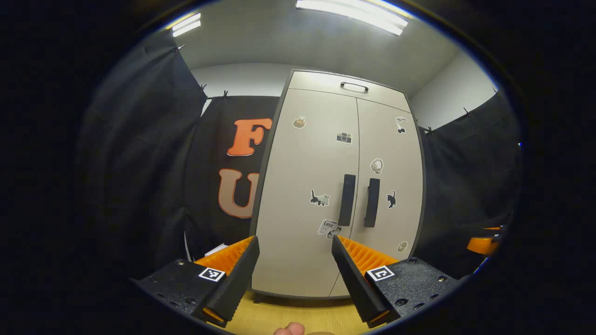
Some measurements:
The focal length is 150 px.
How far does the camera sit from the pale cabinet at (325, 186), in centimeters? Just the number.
40.0

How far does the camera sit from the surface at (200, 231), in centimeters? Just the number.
74.3

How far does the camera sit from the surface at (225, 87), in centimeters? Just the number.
159.5

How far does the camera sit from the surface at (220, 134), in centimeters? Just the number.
91.0

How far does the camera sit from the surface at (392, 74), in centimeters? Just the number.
147.4

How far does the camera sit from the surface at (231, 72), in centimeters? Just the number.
164.7

